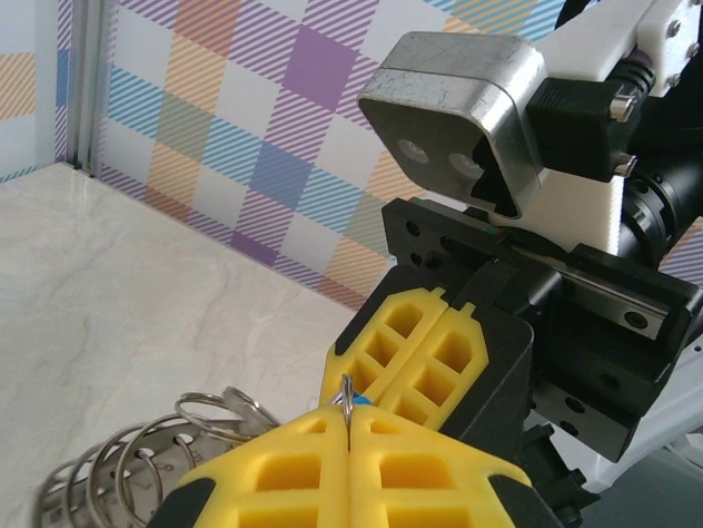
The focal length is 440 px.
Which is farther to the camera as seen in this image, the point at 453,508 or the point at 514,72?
the point at 514,72

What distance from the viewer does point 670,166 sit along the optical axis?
169mm

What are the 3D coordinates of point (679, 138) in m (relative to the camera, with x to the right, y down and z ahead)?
(0.115, -0.044, 0.153)

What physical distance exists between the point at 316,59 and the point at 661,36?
0.58 meters

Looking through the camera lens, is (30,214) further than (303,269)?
No

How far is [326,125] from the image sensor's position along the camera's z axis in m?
0.65

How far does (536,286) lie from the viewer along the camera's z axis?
0.12m

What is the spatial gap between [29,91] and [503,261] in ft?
2.40

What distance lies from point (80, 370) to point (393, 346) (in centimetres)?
43.7

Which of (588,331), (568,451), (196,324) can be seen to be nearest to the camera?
(588,331)

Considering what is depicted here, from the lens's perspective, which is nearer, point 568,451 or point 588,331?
point 588,331

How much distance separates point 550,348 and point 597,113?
3.32 inches

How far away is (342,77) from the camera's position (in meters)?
0.61

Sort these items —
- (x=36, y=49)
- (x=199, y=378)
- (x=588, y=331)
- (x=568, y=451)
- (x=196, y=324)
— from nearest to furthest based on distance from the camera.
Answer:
(x=588, y=331) → (x=568, y=451) → (x=199, y=378) → (x=196, y=324) → (x=36, y=49)

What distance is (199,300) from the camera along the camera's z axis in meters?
0.59

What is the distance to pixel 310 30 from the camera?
59.0cm

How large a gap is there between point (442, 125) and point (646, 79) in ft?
0.14

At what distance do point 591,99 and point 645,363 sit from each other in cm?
8.1

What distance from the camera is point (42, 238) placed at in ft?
1.83

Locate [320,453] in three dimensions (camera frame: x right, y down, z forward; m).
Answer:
(-0.005, 0.031, 0.071)

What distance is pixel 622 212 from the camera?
155 mm

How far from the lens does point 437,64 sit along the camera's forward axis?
3.92 inches

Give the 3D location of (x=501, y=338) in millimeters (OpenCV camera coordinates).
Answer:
(41, 20, 119)
